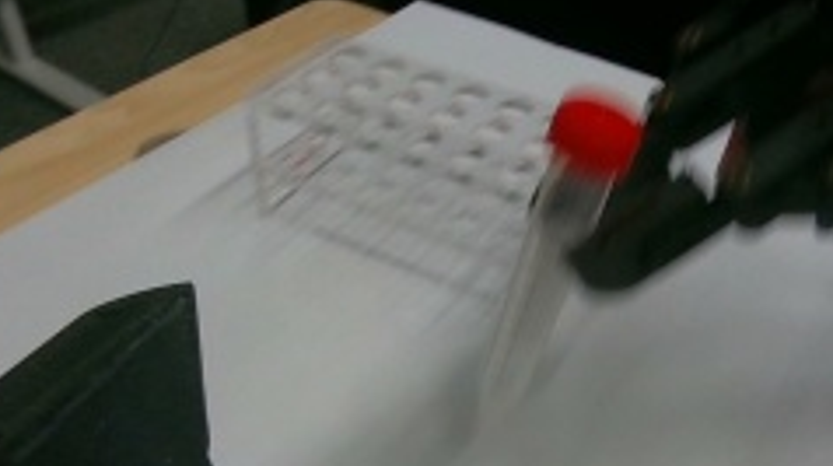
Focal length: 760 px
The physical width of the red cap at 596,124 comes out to 22 millimetres.
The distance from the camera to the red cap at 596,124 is 178 millimetres.
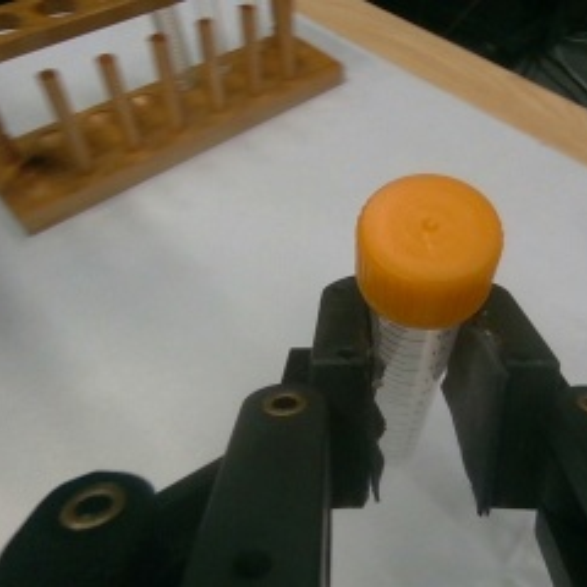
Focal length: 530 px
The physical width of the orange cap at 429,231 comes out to 17 millimetres.
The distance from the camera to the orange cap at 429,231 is 65 millimetres.
